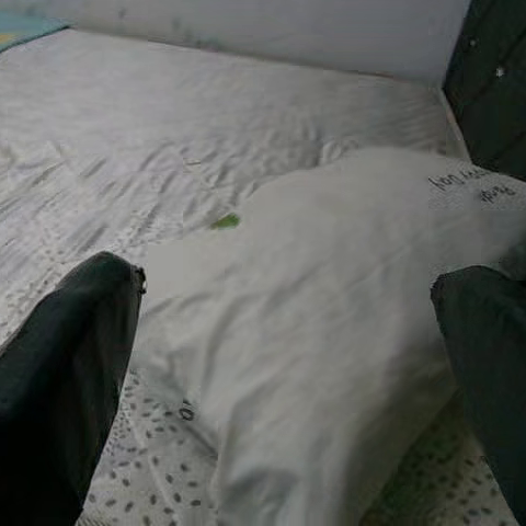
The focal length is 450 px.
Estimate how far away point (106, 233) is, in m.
0.673
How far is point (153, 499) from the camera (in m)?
0.399
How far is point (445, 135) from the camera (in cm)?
106.0
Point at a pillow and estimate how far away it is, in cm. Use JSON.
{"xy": [290, 322], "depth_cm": 37.2}
